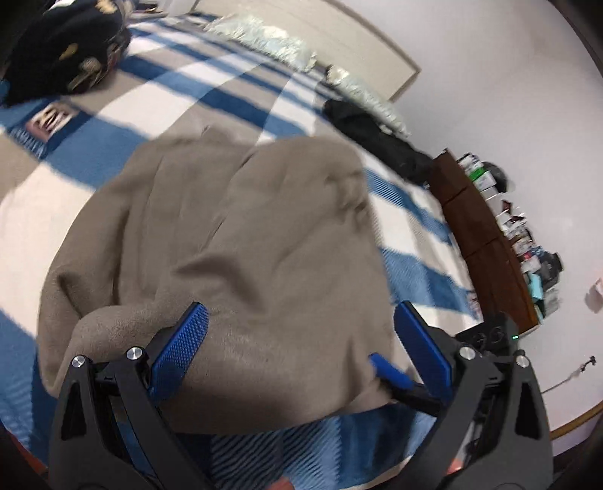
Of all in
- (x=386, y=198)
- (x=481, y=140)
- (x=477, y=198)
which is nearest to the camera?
(x=386, y=198)

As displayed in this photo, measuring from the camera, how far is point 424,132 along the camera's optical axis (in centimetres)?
180.5

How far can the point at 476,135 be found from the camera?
1618 mm

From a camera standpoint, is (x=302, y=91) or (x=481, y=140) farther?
(x=481, y=140)

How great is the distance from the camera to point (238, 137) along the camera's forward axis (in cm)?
39.2

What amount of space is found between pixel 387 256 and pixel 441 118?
80.10 inches

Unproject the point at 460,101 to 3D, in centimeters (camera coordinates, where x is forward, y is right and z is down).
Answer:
(143.4, 145.3, -129.3)

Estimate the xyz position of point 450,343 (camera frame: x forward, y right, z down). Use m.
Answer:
(0.068, 0.056, 0.037)

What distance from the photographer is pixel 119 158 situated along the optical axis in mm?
219

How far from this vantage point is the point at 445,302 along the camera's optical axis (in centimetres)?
48.3

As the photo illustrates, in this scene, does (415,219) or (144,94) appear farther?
(415,219)

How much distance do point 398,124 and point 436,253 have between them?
3.717 ft

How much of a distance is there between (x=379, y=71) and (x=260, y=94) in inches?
54.47

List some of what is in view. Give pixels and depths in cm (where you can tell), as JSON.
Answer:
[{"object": "dark wooden dresser", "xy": [479, 234], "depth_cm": 97.9}, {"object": "bed", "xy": [233, 98], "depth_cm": 47.5}, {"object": "pale headboard", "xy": [339, 33]}, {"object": "grey garment", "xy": [241, 241]}]

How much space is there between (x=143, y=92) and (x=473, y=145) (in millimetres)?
2571

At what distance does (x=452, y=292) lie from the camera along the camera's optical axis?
0.543 metres

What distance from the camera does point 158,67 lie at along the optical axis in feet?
1.241

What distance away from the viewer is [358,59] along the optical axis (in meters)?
1.281
